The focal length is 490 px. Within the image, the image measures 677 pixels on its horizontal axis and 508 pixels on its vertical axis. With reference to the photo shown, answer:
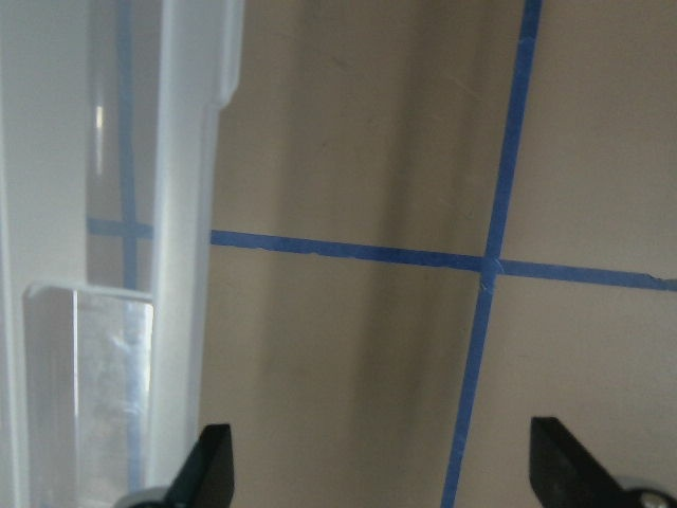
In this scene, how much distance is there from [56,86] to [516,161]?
28.7cm

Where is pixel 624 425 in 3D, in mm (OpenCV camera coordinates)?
(201, 122, 346)

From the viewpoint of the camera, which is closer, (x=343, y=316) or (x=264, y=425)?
(x=343, y=316)

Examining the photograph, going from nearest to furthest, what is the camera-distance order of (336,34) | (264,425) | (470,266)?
(336,34) < (470,266) < (264,425)

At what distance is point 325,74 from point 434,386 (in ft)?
0.721

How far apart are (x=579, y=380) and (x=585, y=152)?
15.5 cm

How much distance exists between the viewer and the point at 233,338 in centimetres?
34.1

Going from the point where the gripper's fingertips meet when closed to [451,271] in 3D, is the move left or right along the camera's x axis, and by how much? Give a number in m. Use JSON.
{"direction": "right", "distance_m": 0.061}

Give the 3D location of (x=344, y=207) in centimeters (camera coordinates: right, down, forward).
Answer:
(0.2, -3.0, 31.5)

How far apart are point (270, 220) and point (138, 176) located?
8.8cm

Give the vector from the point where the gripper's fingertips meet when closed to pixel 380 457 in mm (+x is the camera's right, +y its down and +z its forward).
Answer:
(17, 92, 201)

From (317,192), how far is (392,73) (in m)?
0.084

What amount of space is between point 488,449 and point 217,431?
0.905ft

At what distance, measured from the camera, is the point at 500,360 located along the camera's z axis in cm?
33.8

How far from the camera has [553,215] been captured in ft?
1.019

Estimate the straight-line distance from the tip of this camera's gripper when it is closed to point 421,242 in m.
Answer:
0.176

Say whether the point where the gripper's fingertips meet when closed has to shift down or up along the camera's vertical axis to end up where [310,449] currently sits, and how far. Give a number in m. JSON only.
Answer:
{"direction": "down", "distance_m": 0.086}

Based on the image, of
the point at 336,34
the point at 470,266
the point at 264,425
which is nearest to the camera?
the point at 336,34

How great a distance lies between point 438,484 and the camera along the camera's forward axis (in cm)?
36.5

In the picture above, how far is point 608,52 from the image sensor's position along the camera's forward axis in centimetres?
28.5

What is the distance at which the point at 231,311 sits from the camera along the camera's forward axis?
336 mm

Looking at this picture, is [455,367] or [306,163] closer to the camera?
[306,163]

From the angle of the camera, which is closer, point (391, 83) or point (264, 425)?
point (391, 83)

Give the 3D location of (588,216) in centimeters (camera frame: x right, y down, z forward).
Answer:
(15.6, -2.4, 31.0)

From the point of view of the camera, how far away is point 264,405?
0.354m

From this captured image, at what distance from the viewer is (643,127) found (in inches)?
11.61

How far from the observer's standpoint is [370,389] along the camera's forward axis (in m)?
0.348
